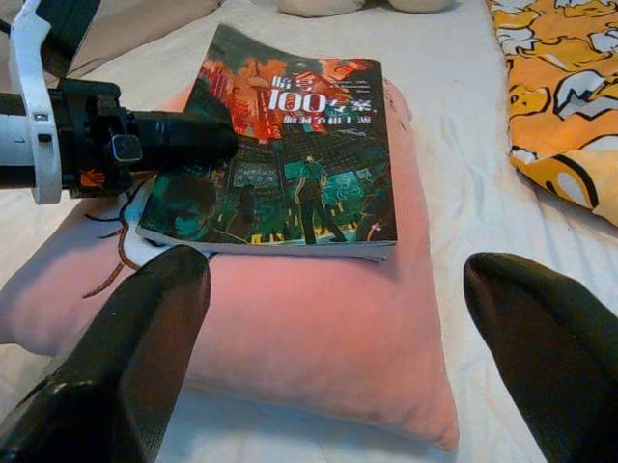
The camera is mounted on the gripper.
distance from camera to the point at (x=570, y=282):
3 inches.
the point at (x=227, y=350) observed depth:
8 inches.
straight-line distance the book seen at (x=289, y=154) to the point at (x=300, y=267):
3 inches.
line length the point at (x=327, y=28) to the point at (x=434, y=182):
25 inches.
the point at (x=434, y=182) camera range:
17 inches.
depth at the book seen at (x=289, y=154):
10 inches.
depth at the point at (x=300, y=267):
8 inches.
